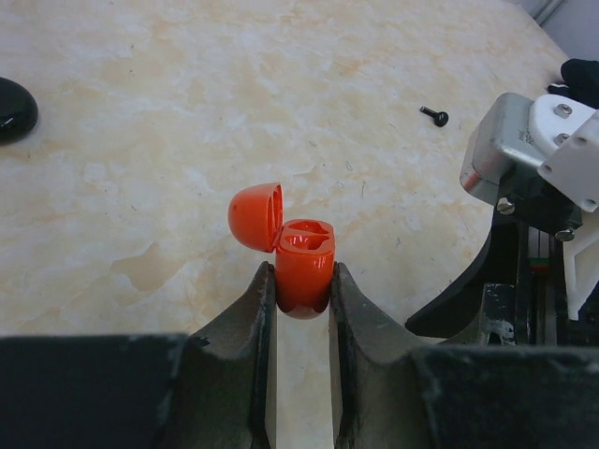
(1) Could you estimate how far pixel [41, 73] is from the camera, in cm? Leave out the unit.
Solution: 27.0
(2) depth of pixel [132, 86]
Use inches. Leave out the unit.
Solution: 11.5
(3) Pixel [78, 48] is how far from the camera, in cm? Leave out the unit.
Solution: 29.5
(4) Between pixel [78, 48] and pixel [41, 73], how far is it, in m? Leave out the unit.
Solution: 0.041
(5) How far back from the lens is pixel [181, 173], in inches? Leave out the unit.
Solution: 10.5
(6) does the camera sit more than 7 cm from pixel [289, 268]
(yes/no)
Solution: Yes.
